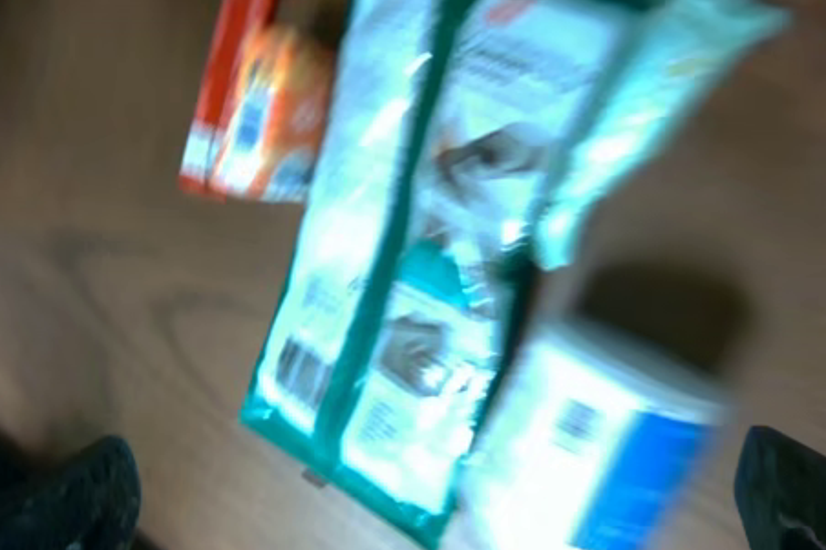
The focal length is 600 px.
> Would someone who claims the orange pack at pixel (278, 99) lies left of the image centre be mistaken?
no
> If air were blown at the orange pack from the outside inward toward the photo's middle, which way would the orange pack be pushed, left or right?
right
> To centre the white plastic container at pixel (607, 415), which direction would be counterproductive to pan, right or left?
left
